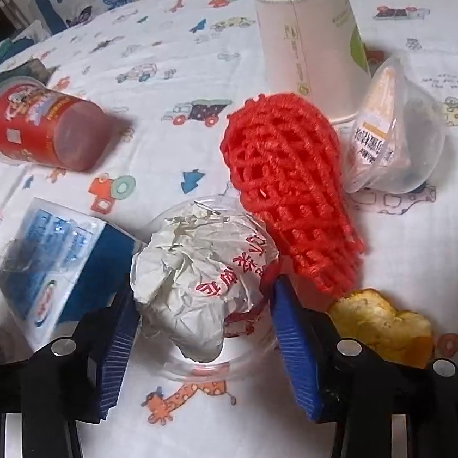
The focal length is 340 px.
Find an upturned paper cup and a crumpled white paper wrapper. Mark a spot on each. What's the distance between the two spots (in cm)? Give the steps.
Upturned paper cup: at (306, 37), depth ≈ 15.8 cm
Crumpled white paper wrapper: at (203, 276), depth ≈ 10.2 cm
Difference in the image plane ≈ 12.2 cm
Depth difference = 15.8 - 10.2 = 5.6 cm
Distance = √(difference in the image plane² + depth difference²) = √(12.2² + 5.6²) = 13.4 cm
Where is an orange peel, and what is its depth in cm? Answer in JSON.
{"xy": [383, 325], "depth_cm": 10.8}
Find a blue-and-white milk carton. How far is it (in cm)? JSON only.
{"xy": [61, 266], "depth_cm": 13.2}
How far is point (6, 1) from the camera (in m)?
1.501
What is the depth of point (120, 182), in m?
0.242
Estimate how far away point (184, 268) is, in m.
0.104
